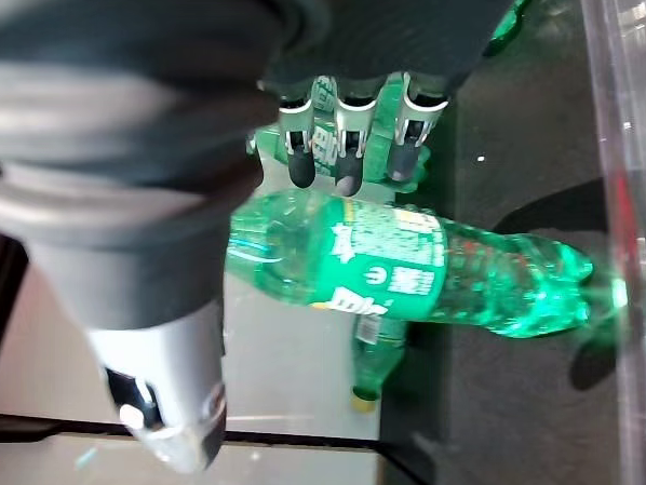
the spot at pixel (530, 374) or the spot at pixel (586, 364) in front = The spot at pixel (586, 364)
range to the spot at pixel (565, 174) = 22.3 centimetres
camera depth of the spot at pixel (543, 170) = 23.9 centimetres
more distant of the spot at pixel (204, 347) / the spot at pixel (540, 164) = The spot at pixel (540, 164)
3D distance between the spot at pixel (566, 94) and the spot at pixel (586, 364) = 16.6 centimetres
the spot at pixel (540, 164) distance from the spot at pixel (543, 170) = 0.6 centimetres
